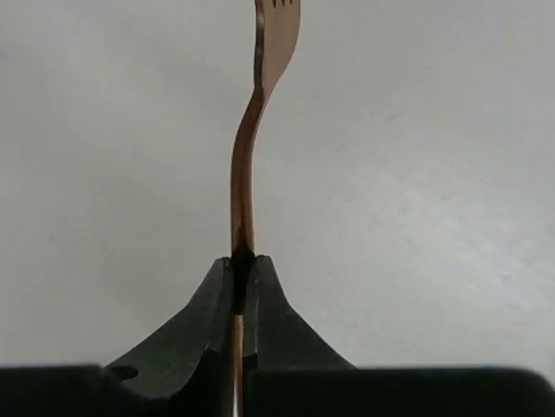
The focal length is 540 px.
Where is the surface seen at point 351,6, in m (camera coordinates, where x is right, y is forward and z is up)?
(0.041, 0.296, 0.113)

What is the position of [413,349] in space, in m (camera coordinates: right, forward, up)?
(0.075, 0.297, -0.078)

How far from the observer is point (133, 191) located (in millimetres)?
305

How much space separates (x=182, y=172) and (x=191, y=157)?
0.010 meters

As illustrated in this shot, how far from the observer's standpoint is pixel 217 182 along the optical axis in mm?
302

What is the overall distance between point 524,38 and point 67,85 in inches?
10.17

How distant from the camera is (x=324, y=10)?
29.7 cm

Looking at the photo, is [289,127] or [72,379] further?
[289,127]

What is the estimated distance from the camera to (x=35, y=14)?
30.6 centimetres

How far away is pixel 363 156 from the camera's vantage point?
297mm

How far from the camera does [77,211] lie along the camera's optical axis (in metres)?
0.307

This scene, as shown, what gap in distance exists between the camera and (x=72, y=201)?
30.7 cm

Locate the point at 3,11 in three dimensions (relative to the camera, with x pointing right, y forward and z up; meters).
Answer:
(-0.162, 0.307, 0.116)

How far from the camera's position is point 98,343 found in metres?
0.307

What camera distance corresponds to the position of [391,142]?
29.6 centimetres

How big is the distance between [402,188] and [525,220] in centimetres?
6.9

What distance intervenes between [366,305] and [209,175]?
0.373 ft

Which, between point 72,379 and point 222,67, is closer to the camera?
point 72,379

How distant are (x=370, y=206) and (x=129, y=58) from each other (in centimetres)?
16.1

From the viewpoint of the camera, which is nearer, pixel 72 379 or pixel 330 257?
pixel 72 379

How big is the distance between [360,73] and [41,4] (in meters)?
0.190
